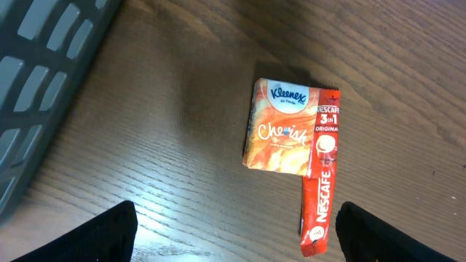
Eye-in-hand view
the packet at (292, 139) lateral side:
Right.
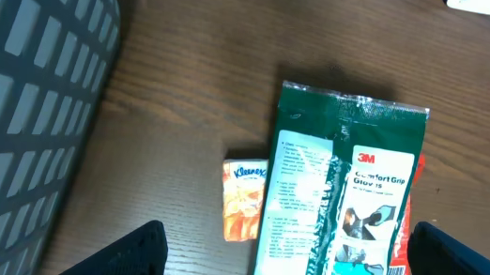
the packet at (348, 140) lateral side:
Right.
